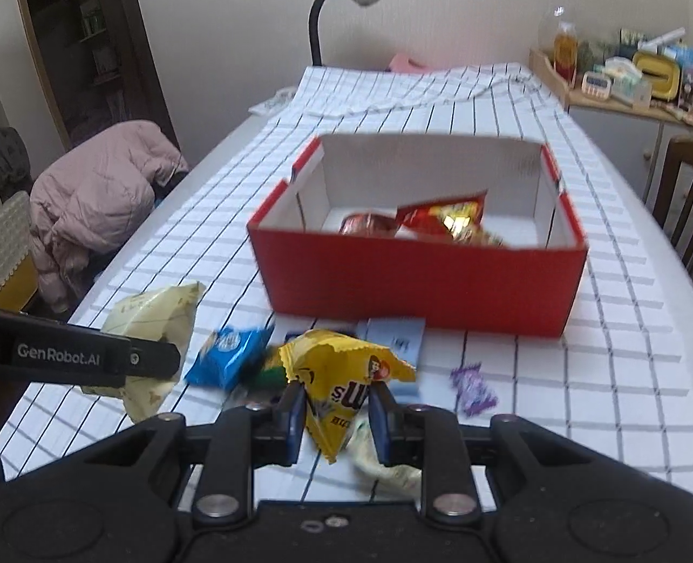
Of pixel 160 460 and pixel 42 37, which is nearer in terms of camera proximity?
pixel 160 460

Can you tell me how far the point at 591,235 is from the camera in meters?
0.442

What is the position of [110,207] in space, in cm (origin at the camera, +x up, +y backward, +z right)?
(20.8, -95.6, -64.5)

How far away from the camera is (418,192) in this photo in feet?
1.632

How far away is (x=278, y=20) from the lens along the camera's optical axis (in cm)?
105.7

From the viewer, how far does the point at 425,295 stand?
33.1cm

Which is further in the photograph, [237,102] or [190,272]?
[237,102]

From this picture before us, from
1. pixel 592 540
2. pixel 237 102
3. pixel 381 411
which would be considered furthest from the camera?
pixel 237 102

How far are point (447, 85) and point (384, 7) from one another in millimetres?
361

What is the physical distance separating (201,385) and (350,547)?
0.330 metres

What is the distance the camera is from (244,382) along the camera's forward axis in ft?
1.051

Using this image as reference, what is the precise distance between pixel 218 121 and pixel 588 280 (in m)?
1.320

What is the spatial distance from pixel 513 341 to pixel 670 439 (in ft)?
0.580

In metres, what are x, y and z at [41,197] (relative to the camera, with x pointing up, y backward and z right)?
(0.261, -0.929, -0.908)

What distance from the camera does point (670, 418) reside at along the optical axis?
247mm

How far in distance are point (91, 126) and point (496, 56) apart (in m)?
3.412

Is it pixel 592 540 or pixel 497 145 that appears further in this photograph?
pixel 497 145

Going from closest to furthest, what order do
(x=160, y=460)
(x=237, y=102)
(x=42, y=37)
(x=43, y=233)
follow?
(x=160, y=460) → (x=43, y=233) → (x=237, y=102) → (x=42, y=37)

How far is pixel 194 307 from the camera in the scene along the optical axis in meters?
0.208

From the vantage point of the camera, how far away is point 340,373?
0.134 m

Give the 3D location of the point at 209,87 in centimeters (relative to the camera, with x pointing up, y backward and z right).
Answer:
(68.6, -123.6, -47.4)

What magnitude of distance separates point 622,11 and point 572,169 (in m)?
0.839

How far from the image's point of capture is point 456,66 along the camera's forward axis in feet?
3.548
